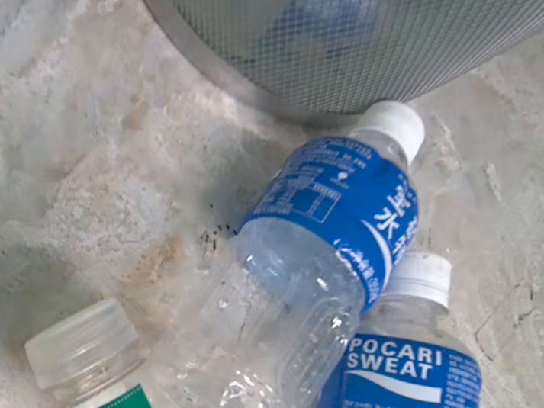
Q1. distance camera the point at x=421, y=339
Reply in plain English.
A1. Along the camera's viewing axis, the point at x=421, y=339 is 22.8 cm out.

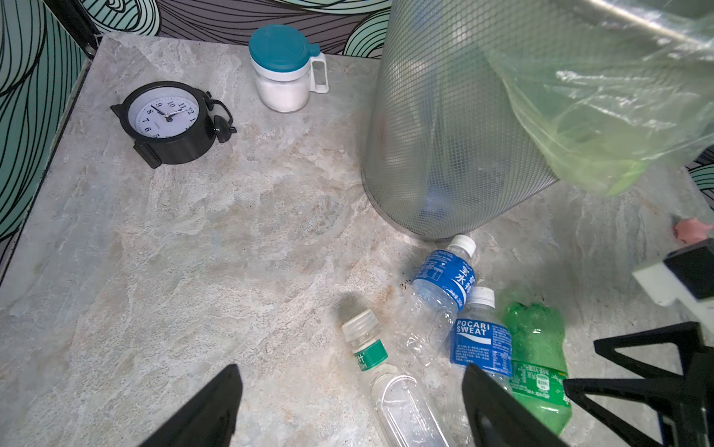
Q2. distance camera the point at x=231, y=63
Reply in plain English.
A2. Along the camera's viewing axis, the point at x=231, y=63 is 43.5 cm out.

